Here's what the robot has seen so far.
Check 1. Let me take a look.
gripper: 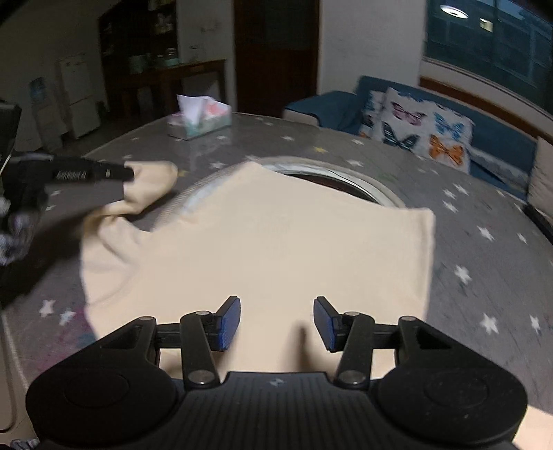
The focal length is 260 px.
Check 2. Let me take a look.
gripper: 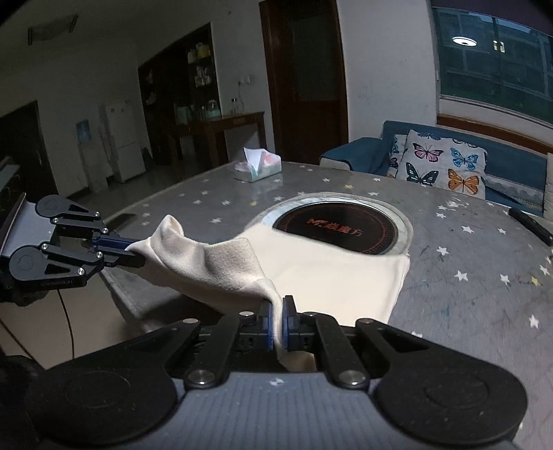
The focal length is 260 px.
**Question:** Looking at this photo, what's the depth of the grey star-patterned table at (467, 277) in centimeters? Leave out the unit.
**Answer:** 30.5

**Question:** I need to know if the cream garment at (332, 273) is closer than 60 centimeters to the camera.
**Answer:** yes

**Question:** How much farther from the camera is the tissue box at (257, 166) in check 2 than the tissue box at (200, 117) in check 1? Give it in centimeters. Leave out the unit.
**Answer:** 25.7

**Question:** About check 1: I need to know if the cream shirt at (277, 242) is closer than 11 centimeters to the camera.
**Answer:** no

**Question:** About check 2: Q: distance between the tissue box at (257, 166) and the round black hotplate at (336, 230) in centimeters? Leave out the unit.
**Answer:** 36.5

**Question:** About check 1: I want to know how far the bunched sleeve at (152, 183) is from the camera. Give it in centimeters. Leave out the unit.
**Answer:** 27.7

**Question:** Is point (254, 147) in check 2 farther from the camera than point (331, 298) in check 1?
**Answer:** yes

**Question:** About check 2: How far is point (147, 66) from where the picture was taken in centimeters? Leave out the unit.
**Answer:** 332.5

